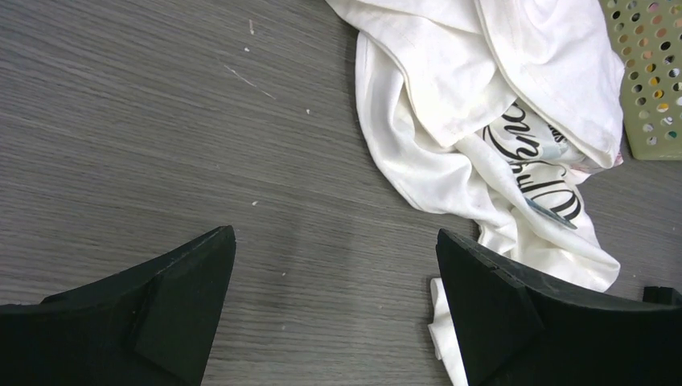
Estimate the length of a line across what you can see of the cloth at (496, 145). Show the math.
Real size ≈ 18.2 cm
Edge pixels: (367, 145), (618, 145)
Apparent size = 618 − 367 = 251 px
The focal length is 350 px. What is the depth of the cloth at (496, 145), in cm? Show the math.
Distance = focal length × real size / apparent size = 350 × 18.2 / 251 = 25.4 cm
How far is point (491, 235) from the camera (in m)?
0.26
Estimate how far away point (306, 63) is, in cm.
24.2
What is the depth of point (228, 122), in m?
0.21
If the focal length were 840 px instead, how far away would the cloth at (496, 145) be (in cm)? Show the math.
Distance = focal length × real size / apparent size = 840 × 18.2 / 251 = 60.9 cm
